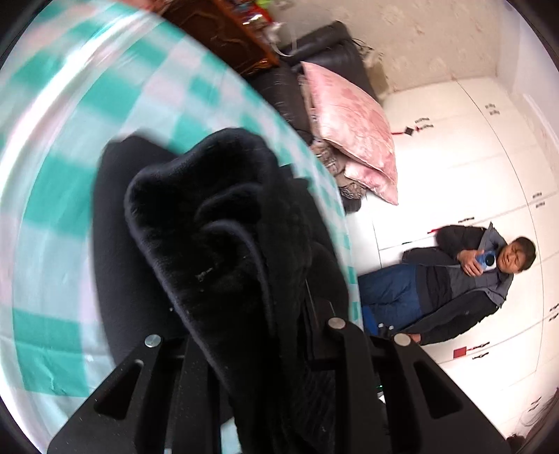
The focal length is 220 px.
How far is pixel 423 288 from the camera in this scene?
83.6 cm

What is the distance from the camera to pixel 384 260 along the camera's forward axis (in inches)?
46.63

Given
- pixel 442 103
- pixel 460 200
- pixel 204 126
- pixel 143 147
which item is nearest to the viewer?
pixel 143 147

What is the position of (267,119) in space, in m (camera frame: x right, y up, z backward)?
(-0.023, 0.238, -0.423)

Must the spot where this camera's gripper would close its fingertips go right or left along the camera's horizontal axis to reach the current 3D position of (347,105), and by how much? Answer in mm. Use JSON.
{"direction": "right", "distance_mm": 282}

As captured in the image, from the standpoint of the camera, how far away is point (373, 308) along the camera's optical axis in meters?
0.955

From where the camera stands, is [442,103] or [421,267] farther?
[442,103]

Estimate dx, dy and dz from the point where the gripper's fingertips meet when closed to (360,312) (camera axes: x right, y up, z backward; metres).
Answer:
(0.273, -0.238, -0.514)

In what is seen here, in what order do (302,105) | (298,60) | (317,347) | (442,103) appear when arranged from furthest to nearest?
(442,103)
(298,60)
(302,105)
(317,347)

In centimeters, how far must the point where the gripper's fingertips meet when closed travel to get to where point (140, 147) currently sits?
16.3

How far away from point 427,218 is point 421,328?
0.660 metres

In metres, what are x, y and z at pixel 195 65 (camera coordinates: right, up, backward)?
(-0.135, 0.269, -0.255)

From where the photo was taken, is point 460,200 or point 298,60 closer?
point 298,60

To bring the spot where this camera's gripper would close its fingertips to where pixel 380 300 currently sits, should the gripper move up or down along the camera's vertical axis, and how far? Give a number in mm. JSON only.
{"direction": "down", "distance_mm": 318}

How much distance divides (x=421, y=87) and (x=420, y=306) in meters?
1.706

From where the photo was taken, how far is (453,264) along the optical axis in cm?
78.3

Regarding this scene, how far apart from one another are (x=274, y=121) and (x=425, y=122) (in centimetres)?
142.9

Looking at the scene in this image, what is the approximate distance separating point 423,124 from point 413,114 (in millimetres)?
118

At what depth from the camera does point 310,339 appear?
7.0 centimetres

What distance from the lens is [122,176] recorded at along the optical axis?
0.459ft

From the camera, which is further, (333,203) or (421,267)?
(421,267)

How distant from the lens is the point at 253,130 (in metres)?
0.359

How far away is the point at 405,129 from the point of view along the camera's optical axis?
4.134ft

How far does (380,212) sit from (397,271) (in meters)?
0.455

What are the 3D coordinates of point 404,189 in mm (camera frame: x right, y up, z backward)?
(816, 265, -1207)

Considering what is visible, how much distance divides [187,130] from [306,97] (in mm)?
772

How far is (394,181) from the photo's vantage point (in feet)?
3.365
